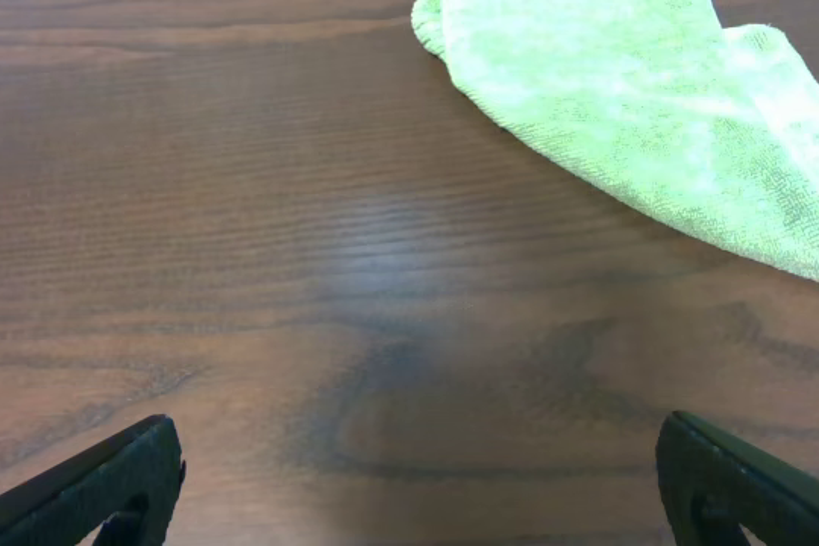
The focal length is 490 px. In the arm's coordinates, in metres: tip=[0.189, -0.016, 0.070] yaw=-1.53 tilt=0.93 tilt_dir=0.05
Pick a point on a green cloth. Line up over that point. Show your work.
Green cloth: pixel (677, 106)
Where the gripper would land: (415, 490)
Offset right in the picture ≈ 0.118 m
Offset up in the picture ≈ 0.157 m
Picture right, in the arm's axes = (cos(yaw), sin(yaw)) = (cos(-1.53), sin(-1.53)) = (0.041, -0.999)
Picture up, in the arm's axes = (-sin(yaw), cos(yaw)) = (0.999, 0.041)
Move = offset right * picture right + offset up * picture up = 0.118 * (0.041, -0.999) + 0.157 * (0.999, 0.041) = (0.162, -0.111) m
Goal = tip + move = (0.189, -0.016) + (0.162, -0.111) = (0.351, -0.127) m
Length of the move = sqrt(0.162^2 + (-0.111)^2) = 0.196 m
Lined up before the move (within 0.02 m)? 0.196 >= 0.02, so no
